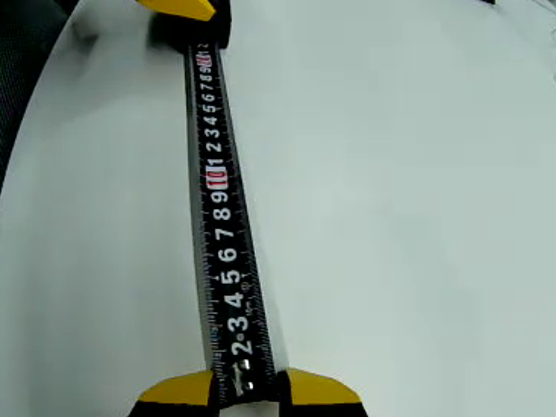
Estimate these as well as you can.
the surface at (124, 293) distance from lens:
13.5 cm.
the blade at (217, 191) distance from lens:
15.0 cm.
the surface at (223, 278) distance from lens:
12.4 cm.
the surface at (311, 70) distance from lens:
20.8 cm.
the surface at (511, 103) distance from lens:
22.0 cm.
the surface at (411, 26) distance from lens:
25.2 cm.
